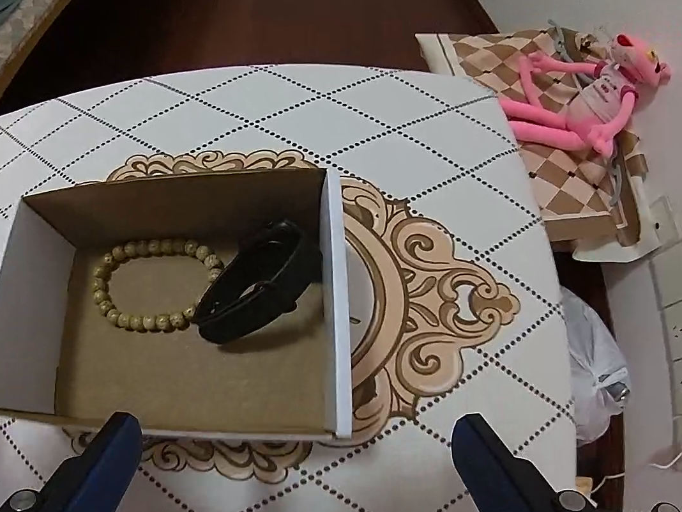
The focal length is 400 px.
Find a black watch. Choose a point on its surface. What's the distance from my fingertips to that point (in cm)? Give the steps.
Where the fingertips would meet: pixel (299, 415), depth ≈ 12.9 cm
Black watch: pixel (268, 283), depth ≈ 18.3 cm
Ahead = object depth - fingertip depth = 18.3 - 12.9 = 5.4 cm
Right of the fingertips ≈ -1.4 cm
Down from the fingertips ≈ -4.7 cm
Distance = sqrt(ahead^2 + right^2 + down^2) = sqrt(5.4^2 + (-1.4)^2 + (-4.7)^2) = 7.3 cm
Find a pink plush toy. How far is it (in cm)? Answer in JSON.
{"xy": [598, 112], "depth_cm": 44.1}
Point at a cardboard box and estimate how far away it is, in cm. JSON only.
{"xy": [55, 361], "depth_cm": 21.7}
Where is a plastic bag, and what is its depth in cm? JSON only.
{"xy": [602, 387], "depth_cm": 45.9}
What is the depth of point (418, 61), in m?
0.917
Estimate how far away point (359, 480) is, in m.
0.200
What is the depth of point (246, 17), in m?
0.986
